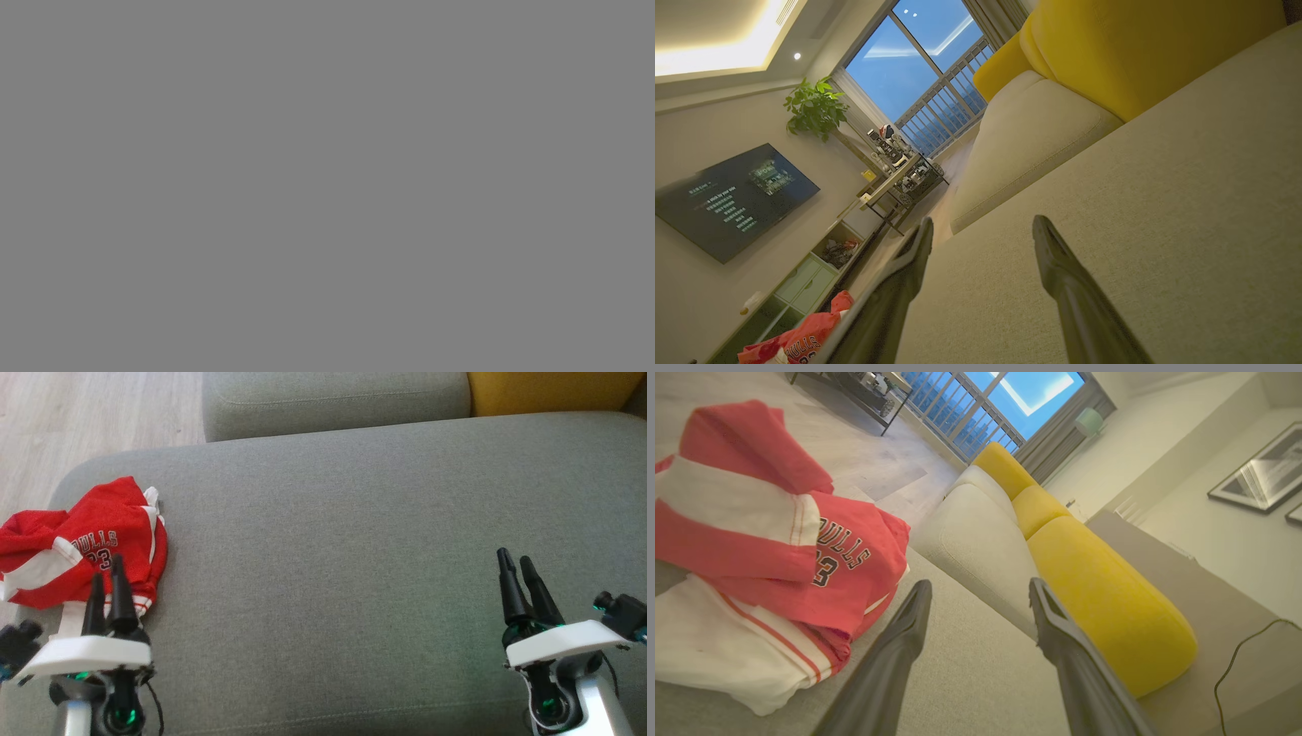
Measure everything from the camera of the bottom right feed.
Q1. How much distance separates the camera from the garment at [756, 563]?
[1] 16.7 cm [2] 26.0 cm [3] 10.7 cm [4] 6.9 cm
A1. 1

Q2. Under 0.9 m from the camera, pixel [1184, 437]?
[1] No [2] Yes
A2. 1

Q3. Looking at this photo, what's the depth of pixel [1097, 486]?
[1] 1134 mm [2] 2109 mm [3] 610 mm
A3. 2

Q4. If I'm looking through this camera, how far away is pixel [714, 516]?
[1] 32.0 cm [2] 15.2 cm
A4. 2

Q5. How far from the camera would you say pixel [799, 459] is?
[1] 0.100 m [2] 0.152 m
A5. 2

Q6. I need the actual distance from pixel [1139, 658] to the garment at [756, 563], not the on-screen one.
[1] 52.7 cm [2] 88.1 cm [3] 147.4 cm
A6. 2

